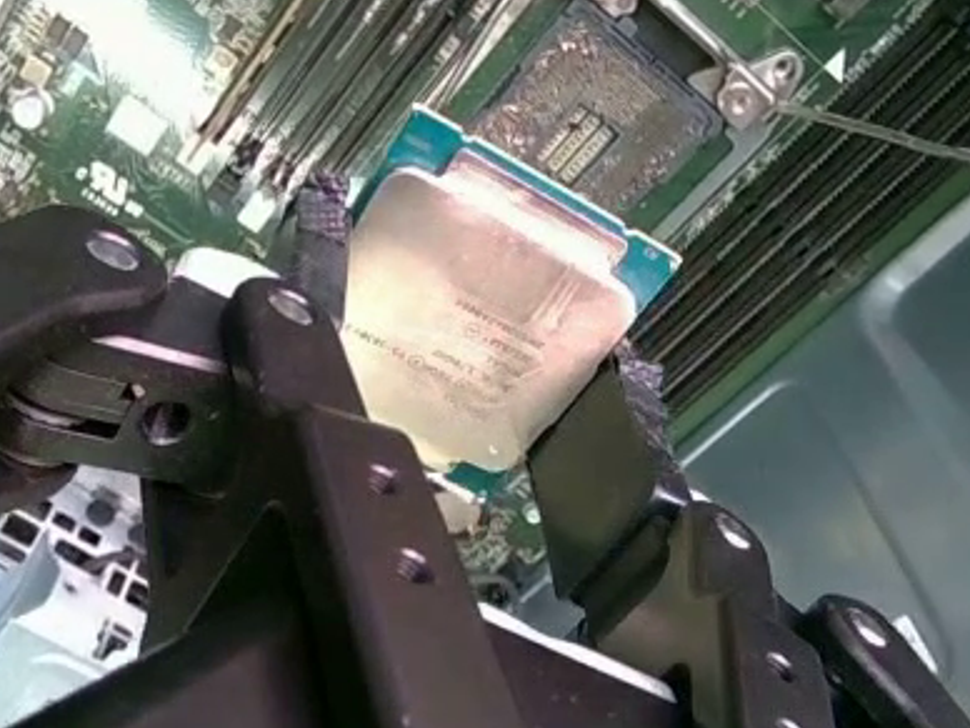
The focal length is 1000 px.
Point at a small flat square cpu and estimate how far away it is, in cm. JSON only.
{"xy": [491, 298], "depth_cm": 14.3}
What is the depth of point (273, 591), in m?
0.082
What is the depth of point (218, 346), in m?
0.108
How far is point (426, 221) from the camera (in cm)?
13.7
